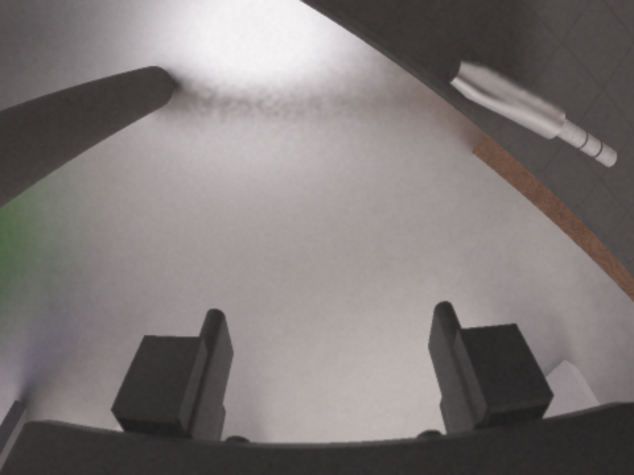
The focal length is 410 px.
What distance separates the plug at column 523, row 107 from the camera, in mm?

101mm

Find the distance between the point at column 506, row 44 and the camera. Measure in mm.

103mm

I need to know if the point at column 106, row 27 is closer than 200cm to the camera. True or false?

true

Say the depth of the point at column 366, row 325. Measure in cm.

101.1cm

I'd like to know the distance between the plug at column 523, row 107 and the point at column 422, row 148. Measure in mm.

731mm

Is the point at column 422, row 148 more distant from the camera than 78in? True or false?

false

